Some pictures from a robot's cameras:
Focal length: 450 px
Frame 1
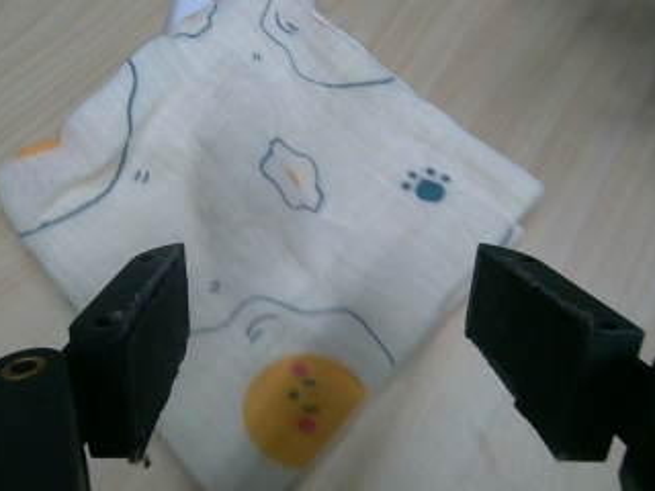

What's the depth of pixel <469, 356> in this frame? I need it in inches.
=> 6.1
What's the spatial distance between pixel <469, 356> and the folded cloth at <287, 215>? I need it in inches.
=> 3.2
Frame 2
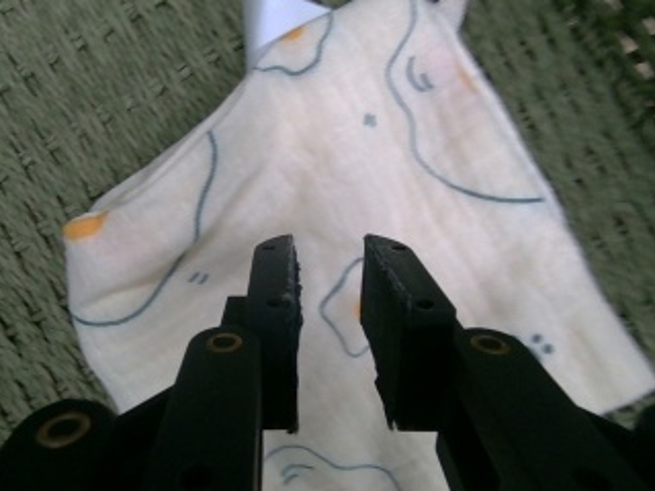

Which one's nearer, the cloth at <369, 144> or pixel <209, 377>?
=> pixel <209, 377>
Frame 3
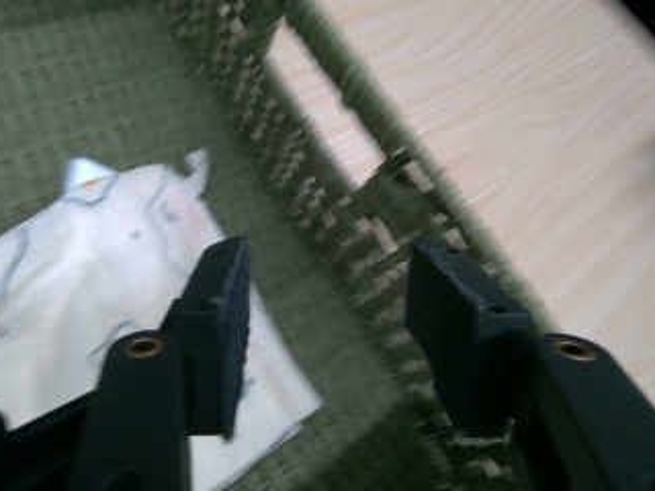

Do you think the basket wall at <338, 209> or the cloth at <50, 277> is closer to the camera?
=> cloth
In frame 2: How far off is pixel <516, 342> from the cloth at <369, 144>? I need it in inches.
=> 3.0
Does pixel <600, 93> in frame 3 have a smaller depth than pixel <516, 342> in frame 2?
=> no
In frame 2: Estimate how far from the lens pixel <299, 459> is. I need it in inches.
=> 5.6
